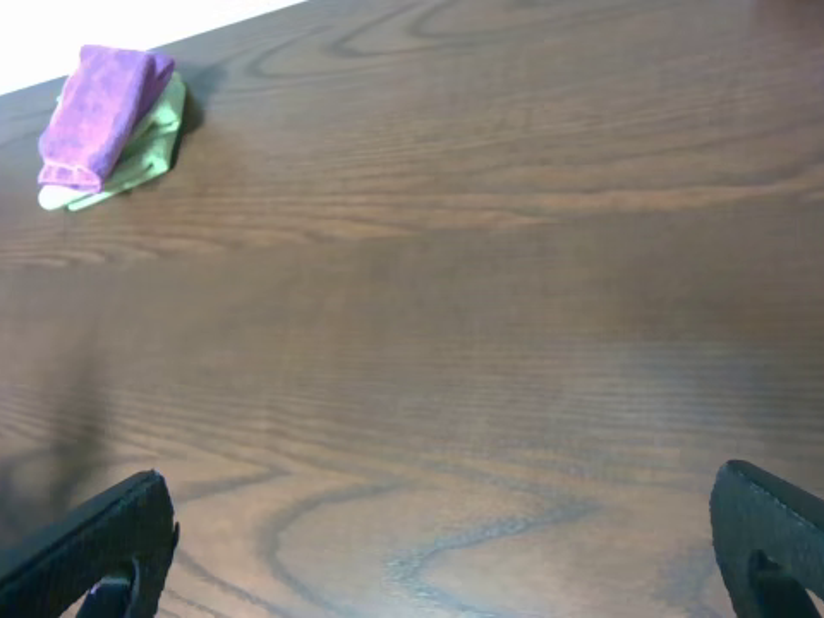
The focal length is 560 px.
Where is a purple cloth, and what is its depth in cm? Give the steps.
Location: (115, 84)
Edges: (67, 186), (131, 51)
Size in the image = sqrt((131 - 67)^2 + (186 - 51)^2) = 149 px
Real size ≈ 15.0 cm
Depth = focal length * real size / size in the image = 560 * 15.0 / 149 = 56.4 cm
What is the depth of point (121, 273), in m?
0.54
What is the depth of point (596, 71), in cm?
41.9
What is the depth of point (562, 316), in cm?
33.9
